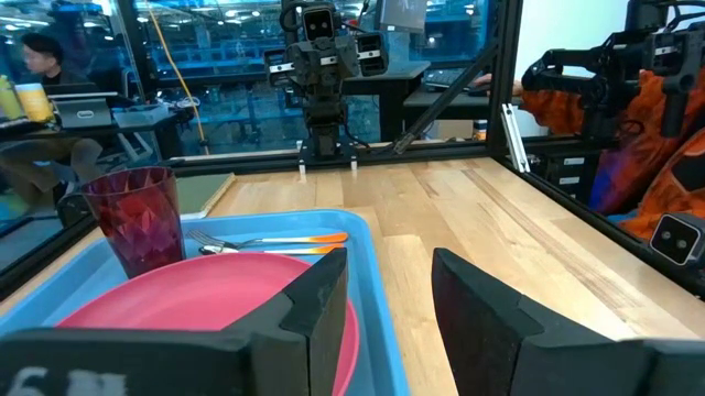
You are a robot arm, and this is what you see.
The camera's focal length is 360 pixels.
**Question:** Is the dark red cup right of the gripper or left of it?
**Answer:** Left for the dark red cup.

**Question:** Does reaching the fork seen at 336,238 mean moving the hand left or right?
**Answer:** Left, no doubt.

**Question:** Which way should you move, and how far in each direction, so you point directly at the tray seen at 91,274 (mm)?
**Answer:** Shift it 318 millimetres to the left and 165 millimetres down.

